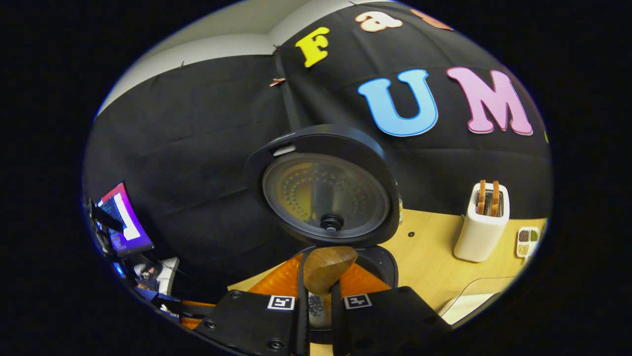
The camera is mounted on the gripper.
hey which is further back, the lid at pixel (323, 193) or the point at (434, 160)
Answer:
The point at (434, 160)
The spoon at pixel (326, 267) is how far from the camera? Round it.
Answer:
Roughly 9 centimeters
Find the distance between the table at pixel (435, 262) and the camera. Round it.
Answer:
Roughly 29 centimeters
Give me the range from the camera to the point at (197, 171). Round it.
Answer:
Roughly 69 centimeters
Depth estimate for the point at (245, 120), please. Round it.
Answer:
Roughly 83 centimeters
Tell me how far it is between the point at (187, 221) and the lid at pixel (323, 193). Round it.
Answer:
Roughly 88 centimeters
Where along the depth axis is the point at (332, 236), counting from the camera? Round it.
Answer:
Roughly 27 centimeters
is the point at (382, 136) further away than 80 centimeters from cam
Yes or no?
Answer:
No
